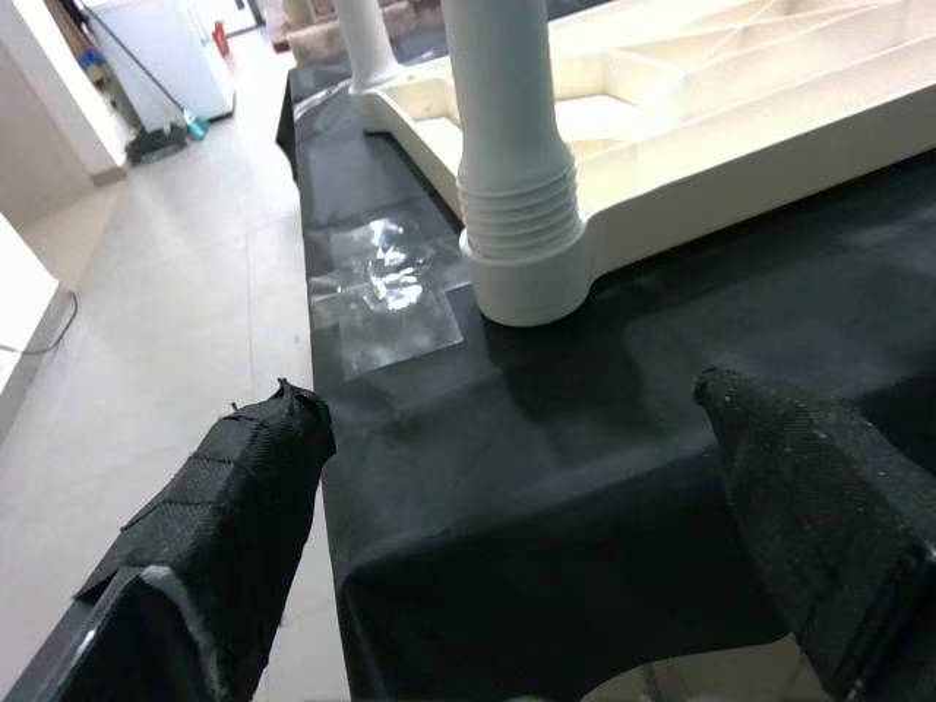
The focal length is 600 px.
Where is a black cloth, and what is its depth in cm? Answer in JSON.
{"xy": [534, 540], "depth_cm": 17.5}
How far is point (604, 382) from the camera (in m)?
0.214
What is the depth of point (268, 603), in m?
0.076
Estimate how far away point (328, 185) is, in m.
0.444
